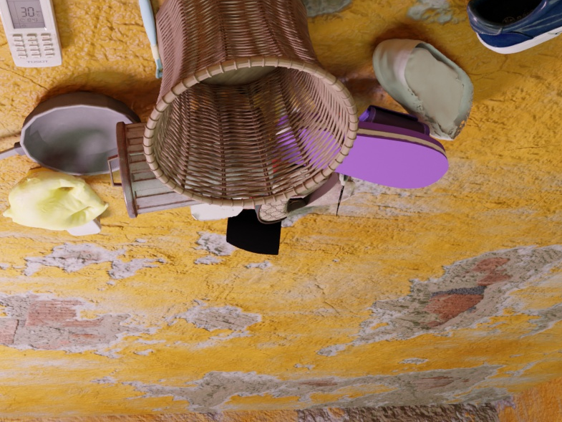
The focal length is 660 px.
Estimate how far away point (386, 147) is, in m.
0.86
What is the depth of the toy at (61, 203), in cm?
103.0
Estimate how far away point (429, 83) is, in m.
0.89
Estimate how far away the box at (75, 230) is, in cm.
113.7
